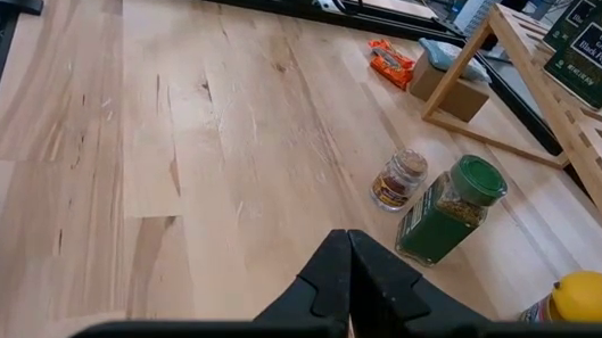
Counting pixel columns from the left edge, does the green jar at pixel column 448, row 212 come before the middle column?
No.
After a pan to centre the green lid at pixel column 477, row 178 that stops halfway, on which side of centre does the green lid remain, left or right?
Right.
